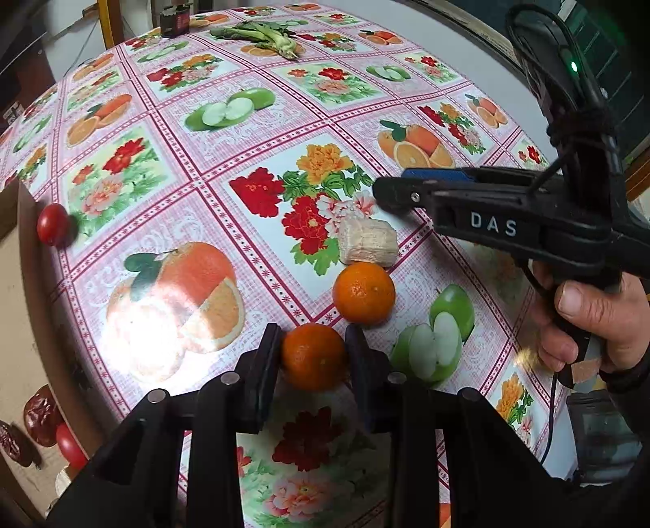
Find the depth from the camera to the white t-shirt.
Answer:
Not in view
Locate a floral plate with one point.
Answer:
Not found
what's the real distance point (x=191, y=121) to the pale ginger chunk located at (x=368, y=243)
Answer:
Roughly 18.2 cm
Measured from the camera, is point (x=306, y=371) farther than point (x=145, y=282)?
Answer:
No
